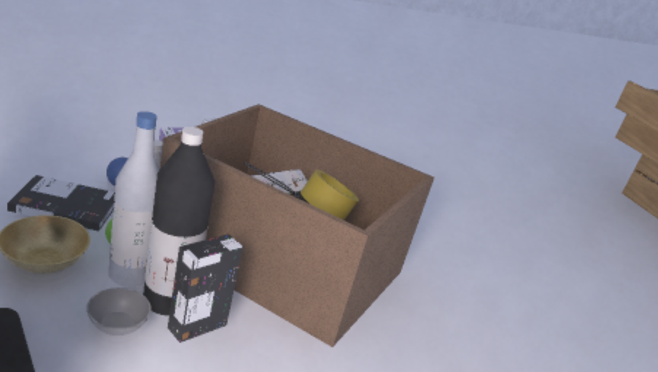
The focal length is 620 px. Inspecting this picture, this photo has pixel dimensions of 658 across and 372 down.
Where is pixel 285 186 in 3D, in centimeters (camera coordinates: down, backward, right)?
(0.0, -112.0, -8.1)

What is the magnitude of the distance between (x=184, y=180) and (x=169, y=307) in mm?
230

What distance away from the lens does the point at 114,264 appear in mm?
1001

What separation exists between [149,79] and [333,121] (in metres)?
0.60

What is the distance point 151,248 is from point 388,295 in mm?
472

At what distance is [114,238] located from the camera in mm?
983

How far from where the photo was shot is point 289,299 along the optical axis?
40.34 inches

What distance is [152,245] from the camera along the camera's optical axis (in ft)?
3.06

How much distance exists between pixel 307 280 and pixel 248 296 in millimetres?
133

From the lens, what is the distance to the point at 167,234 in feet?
2.98

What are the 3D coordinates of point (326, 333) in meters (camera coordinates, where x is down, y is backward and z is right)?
(0.241, -1.010, -0.007)

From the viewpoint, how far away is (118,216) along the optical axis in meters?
0.96

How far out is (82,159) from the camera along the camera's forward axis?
135.6cm

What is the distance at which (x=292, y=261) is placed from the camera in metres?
1.00

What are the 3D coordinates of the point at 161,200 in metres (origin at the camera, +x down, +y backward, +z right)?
(0.021, -0.891, -0.249)

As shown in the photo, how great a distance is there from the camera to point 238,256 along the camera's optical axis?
0.93m
